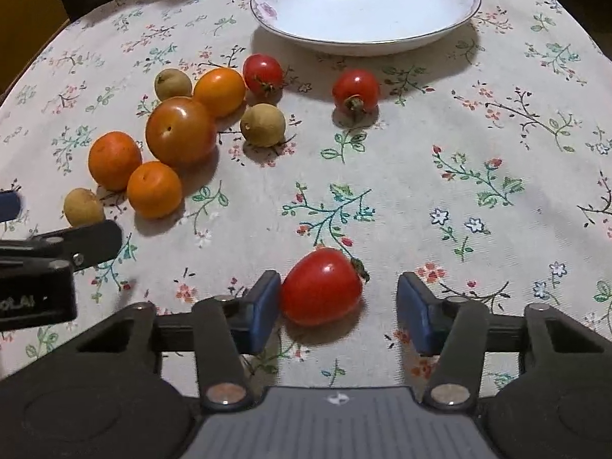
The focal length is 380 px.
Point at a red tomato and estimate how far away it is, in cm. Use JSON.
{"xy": [321, 286], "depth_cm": 13.2}
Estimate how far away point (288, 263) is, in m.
0.18
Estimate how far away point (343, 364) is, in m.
0.15
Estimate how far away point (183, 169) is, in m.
0.22
